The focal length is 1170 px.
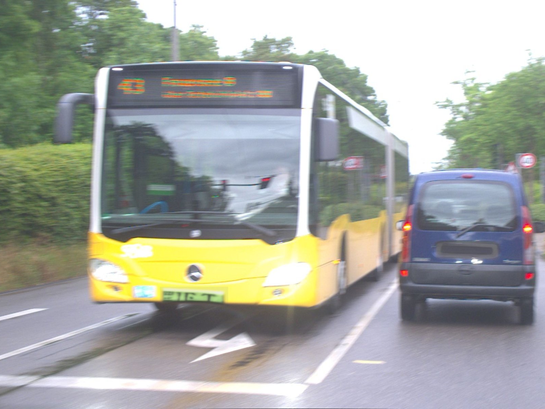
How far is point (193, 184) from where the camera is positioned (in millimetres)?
14332

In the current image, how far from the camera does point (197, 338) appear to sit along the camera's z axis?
11.8 m

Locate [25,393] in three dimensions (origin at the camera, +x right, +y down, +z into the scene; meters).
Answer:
(-1.82, 1.38, 8.64)

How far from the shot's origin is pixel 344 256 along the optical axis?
46.3 feet

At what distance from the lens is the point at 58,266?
833 inches

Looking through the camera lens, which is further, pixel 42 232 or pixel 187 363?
pixel 42 232

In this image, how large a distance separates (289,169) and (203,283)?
182 centimetres

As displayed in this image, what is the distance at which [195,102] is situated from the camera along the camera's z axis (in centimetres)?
1258

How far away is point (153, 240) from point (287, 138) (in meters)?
2.53

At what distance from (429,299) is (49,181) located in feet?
32.5

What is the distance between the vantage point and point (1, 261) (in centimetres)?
1940

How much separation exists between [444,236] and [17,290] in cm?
862

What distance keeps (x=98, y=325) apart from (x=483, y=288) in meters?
4.34

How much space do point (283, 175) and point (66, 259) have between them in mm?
9107

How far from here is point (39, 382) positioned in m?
8.95

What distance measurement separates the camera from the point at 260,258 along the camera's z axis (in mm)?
12359

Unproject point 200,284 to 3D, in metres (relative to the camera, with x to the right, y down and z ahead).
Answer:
(-0.77, 0.85, 12.42)

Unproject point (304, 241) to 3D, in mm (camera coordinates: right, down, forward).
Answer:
(337, 385, 12302)

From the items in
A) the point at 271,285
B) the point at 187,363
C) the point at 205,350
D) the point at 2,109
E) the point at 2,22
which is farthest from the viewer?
the point at 2,22

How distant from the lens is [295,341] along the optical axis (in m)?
12.0

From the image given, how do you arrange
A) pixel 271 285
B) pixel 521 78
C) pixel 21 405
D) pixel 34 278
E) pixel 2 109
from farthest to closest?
pixel 521 78 > pixel 2 109 > pixel 34 278 > pixel 271 285 > pixel 21 405

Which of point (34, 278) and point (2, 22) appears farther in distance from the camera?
point (2, 22)

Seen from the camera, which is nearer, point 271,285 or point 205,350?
point 205,350
